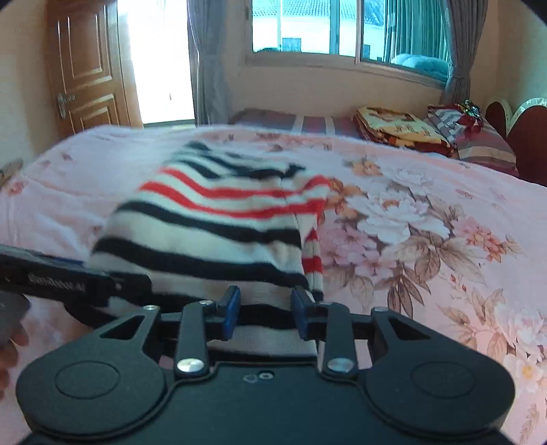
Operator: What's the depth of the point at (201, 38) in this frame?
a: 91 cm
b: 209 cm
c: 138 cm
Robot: c: 138 cm
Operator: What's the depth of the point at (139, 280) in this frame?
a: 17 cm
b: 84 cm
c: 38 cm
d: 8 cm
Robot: a: 17 cm
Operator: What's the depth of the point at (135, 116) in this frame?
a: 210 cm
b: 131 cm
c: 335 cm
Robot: a: 210 cm
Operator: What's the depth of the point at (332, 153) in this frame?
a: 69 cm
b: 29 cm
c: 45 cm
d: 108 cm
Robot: c: 45 cm
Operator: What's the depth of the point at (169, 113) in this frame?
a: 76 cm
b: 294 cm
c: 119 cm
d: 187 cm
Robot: b: 294 cm
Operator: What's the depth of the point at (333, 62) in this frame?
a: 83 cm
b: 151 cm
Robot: b: 151 cm
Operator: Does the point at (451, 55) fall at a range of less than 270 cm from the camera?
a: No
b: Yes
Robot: b: Yes
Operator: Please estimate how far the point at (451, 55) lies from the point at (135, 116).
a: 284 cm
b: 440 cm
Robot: a: 284 cm
